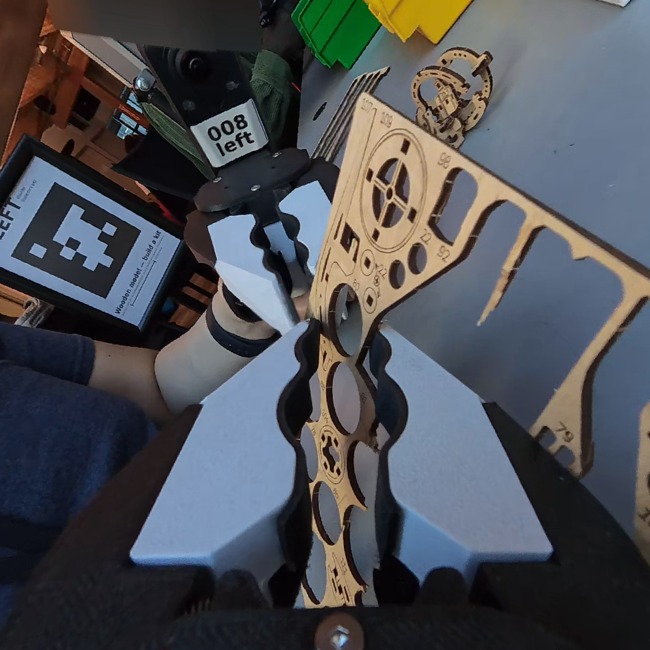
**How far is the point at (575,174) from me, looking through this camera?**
It's 18.7 cm away.

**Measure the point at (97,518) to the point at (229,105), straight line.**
It's about 23.4 cm.

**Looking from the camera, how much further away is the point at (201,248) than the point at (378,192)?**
About 9.0 cm.

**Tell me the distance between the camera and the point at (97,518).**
I'd estimate 6.9 cm.

